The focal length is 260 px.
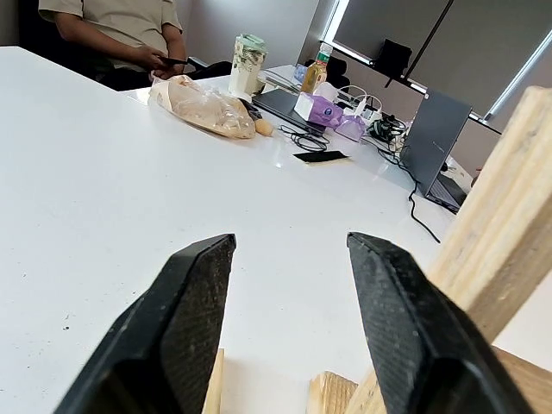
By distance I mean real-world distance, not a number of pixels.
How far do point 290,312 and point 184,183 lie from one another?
23.3cm

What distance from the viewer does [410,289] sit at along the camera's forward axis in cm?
6.2

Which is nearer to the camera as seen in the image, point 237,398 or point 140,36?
point 237,398

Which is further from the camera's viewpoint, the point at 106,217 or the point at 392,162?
the point at 392,162

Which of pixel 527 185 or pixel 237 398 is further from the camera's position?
pixel 237 398

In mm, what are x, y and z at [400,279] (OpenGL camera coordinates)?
(29, -14, -65)

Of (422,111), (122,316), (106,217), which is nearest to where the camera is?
(122,316)

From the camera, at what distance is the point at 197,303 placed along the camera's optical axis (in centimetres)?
6.7

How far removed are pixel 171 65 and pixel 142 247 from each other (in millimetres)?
1050

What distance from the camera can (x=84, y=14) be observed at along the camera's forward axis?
885 millimetres

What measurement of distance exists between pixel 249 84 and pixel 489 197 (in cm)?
75.6

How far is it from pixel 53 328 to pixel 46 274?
4.9 centimetres

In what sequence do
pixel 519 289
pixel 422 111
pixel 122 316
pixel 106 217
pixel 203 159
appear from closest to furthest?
pixel 122 316, pixel 519 289, pixel 106 217, pixel 203 159, pixel 422 111

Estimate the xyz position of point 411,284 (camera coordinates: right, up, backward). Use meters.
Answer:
(0.031, -0.014, -0.063)

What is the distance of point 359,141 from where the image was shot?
93.0 centimetres

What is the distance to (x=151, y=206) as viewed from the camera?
0.31m

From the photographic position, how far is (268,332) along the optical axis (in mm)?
244

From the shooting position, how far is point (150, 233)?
279mm

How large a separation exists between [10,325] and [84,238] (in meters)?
0.09

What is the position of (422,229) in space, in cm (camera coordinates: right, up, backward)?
(29.4, -1.2, -55.9)

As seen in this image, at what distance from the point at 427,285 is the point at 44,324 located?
242 mm

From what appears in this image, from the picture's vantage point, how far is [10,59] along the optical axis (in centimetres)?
45.1

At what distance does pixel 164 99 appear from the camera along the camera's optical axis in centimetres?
47.9
